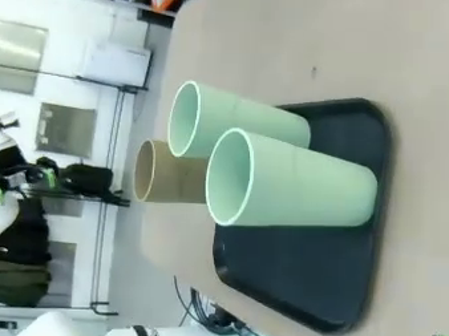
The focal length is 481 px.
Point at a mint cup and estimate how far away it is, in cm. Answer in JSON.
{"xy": [290, 186], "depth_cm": 41.2}
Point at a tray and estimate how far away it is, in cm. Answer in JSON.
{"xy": [313, 268], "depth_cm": 56.4}
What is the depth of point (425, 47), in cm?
45.4
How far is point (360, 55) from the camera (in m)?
0.532
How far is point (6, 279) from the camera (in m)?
3.470
